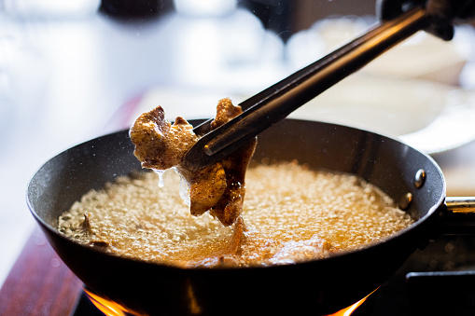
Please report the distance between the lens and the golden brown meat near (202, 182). 40.3 centimetres
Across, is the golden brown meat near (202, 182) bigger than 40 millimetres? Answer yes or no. yes
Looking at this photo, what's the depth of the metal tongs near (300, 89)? 41.0 centimetres
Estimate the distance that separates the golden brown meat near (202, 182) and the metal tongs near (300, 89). 8.4 centimetres
